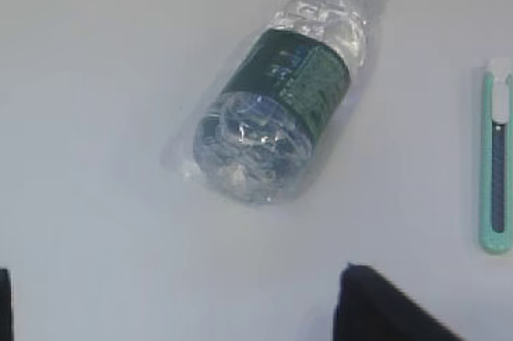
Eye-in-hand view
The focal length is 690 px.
Operator: lateral offset of the bottle at (257,137) from the end effector's fingertips. Use mm. Digits only. Count left as positive.
Robot: -46
Operator: Estimate how much forward motion is left before the fingertips draw even with the bottle at (257,137). Use mm. Digits only.
Robot: 223
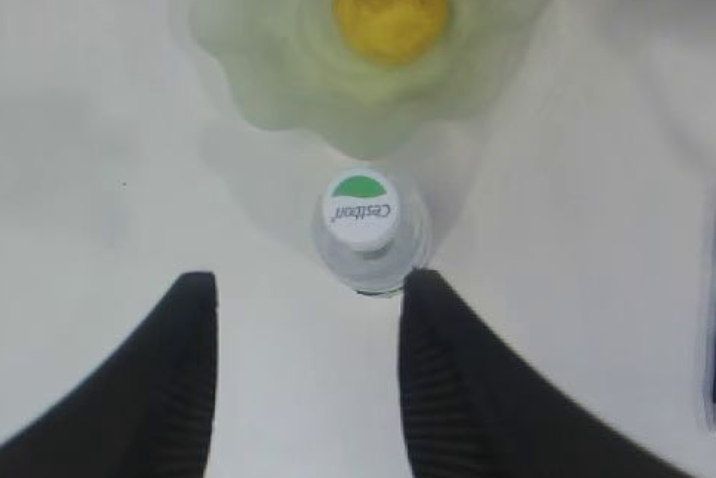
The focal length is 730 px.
Operator: lateral offset of the yellow pear from the end effector's fingertips. Use mm. Digits only. Count left as positive.
Robot: -54
Operator: Estimate how much forward motion is left before the fingertips draw even with the bottle. Use mm. Digits only.
Robot: 156
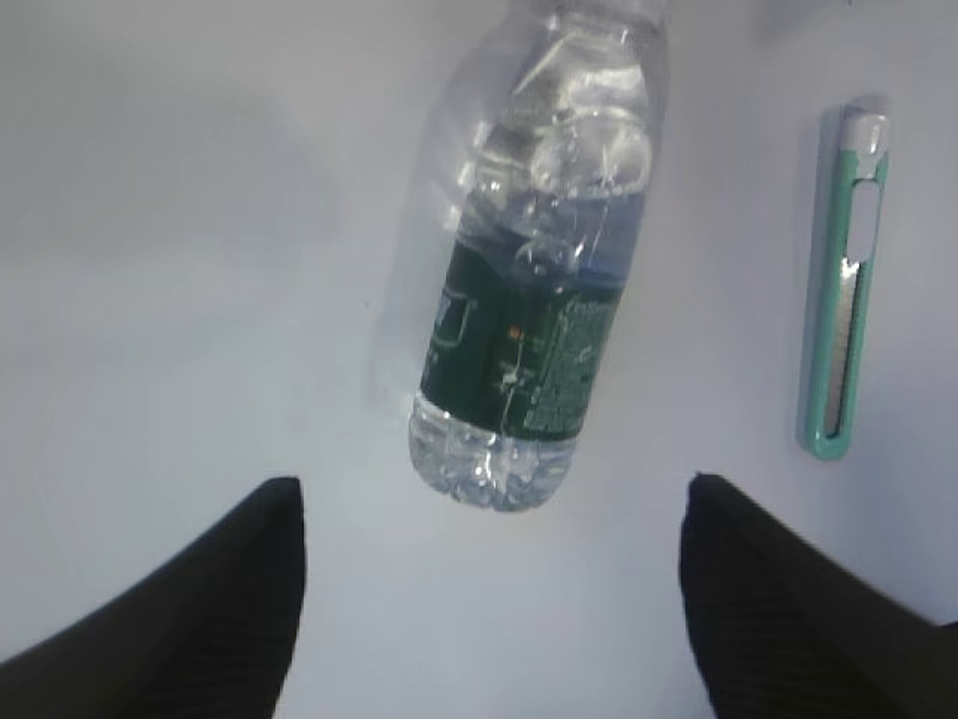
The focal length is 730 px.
Operator: lateral offset of the bottle from the end effector's fingertips. Use mm. Digits only. Positive means left.
Robot: -15
Operator: Estimate how much forward motion is left before the fingertips draw even with the bottle. Use mm. Digits only.
Robot: 118
